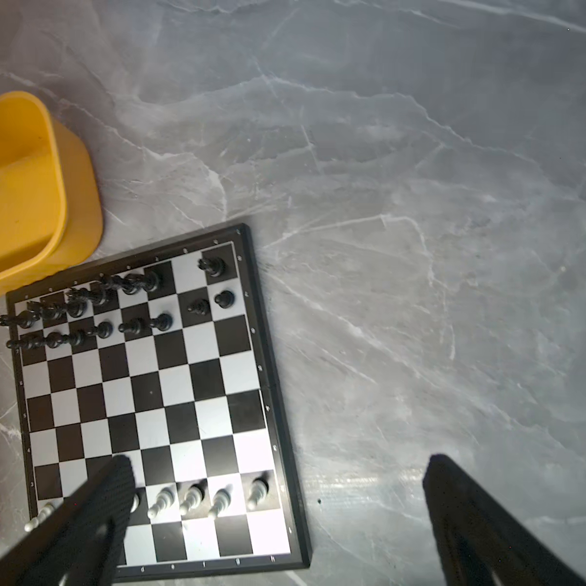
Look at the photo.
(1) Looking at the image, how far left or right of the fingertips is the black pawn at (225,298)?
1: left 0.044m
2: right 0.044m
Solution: 1
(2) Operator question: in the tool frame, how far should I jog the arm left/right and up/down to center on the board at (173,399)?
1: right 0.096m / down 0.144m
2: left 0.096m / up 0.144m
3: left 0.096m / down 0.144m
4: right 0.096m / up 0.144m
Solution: 3
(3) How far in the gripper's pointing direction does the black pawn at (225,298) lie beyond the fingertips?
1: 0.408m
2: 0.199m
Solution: 2
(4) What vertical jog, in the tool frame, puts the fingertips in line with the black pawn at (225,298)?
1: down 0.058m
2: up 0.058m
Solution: 1
